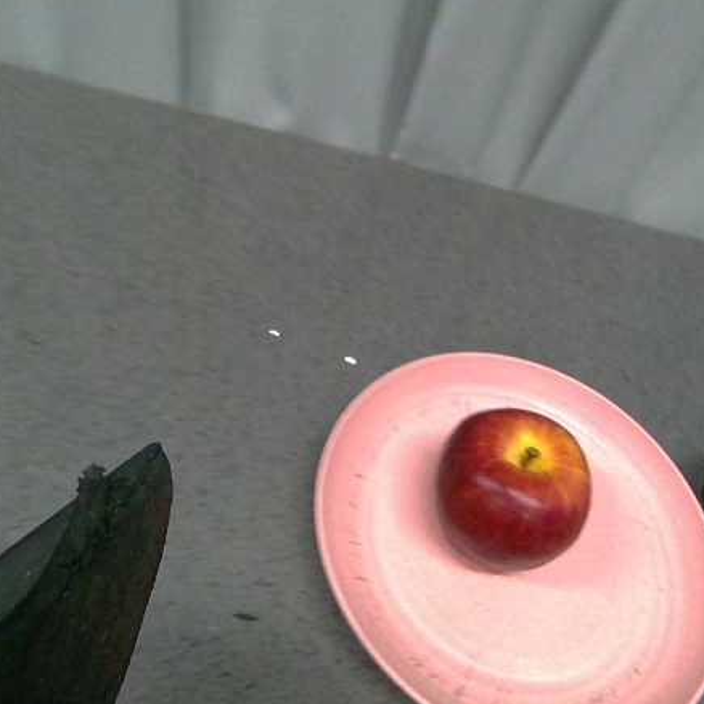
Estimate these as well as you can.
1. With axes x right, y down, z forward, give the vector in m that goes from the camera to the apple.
(0.064, 0.061, 0.298)
